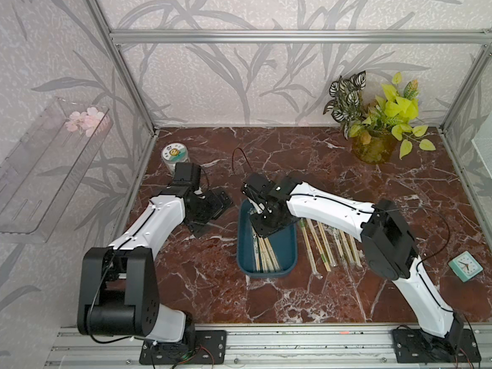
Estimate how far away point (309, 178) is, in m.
1.082
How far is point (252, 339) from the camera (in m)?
0.771
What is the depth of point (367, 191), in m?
1.043
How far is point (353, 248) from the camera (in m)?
0.909
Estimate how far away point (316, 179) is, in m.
1.078
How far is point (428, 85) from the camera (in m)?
1.137
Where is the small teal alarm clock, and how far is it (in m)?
(464, 264), 0.860 m
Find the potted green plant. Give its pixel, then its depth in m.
(372, 127), 0.981 m
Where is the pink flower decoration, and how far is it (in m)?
(91, 120), 0.772 m
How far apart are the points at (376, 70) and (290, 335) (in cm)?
86.4
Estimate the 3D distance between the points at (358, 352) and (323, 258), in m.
0.239
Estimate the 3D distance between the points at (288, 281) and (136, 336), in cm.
47.6
